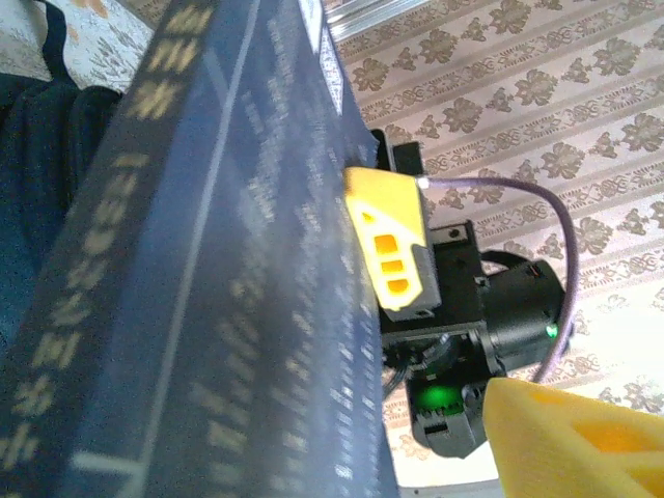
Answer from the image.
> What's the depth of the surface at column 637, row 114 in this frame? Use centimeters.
68.7
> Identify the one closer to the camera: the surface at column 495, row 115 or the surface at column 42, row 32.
surface at column 42, row 32
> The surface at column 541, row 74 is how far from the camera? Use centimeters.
71.9
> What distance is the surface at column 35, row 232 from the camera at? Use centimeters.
23.0
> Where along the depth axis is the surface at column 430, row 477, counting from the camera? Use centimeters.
74.6
